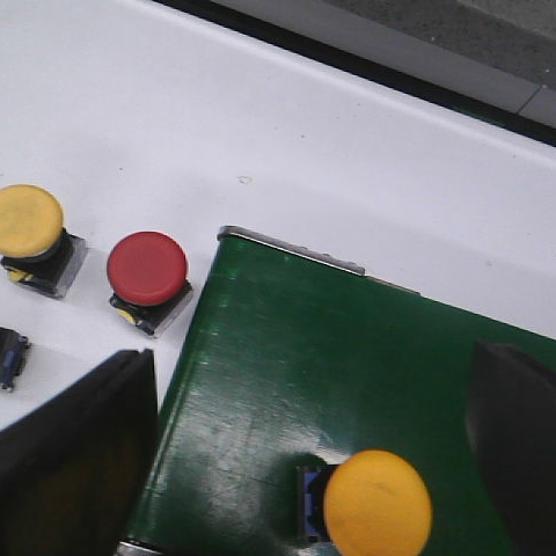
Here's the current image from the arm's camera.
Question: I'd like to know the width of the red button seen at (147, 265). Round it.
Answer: I'd say 0.04 m.

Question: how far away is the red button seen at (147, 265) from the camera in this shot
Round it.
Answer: It's about 0.28 m away.

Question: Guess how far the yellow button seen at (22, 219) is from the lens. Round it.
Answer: I'd estimate 0.28 m.

